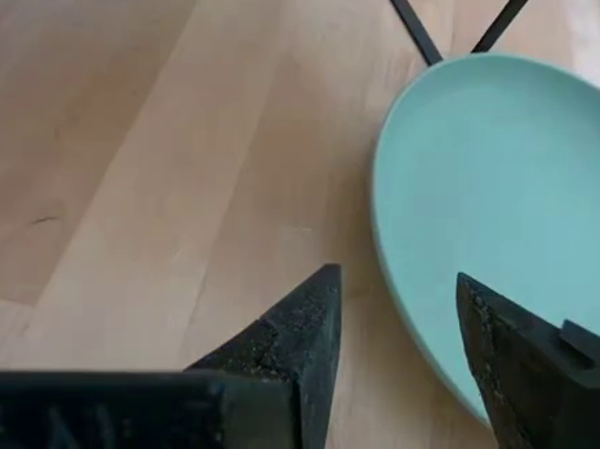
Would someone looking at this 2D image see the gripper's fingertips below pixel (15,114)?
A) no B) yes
B
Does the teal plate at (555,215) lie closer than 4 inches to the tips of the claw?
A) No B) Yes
A
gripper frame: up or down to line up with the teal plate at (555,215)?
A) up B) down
B
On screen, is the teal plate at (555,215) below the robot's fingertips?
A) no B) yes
A
